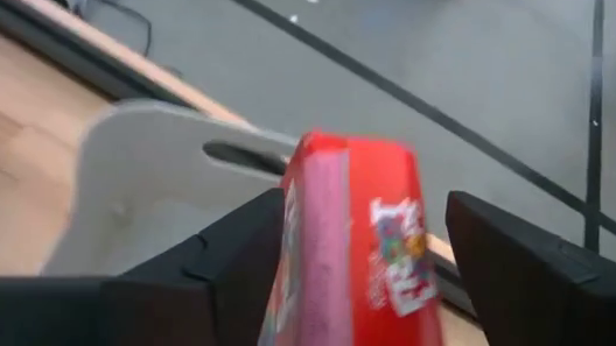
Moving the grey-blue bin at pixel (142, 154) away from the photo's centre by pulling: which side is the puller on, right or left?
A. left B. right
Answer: A
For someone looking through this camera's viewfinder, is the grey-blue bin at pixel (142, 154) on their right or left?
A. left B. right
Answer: A
